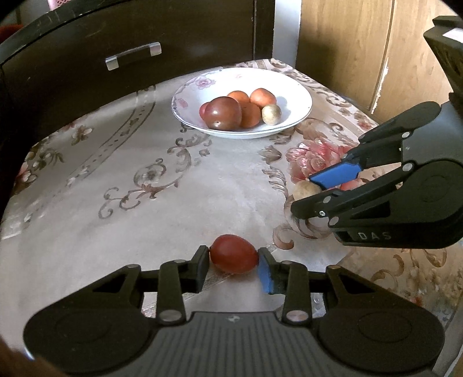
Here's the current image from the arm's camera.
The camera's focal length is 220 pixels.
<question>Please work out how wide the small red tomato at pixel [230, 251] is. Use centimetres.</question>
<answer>3.3</answer>
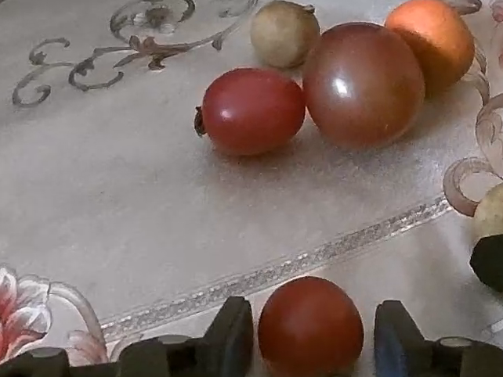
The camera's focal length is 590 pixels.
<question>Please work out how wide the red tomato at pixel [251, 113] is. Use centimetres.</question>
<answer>3.6</answer>
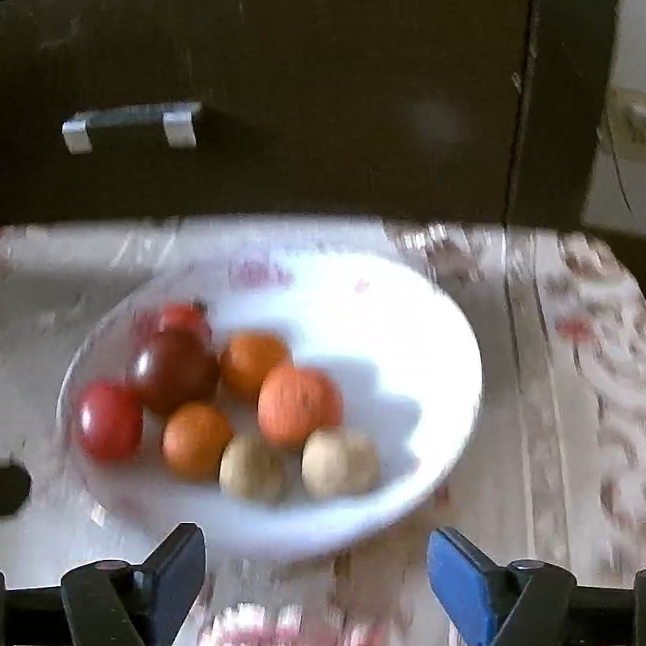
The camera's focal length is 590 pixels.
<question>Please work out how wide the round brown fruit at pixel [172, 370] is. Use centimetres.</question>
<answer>3.8</answer>
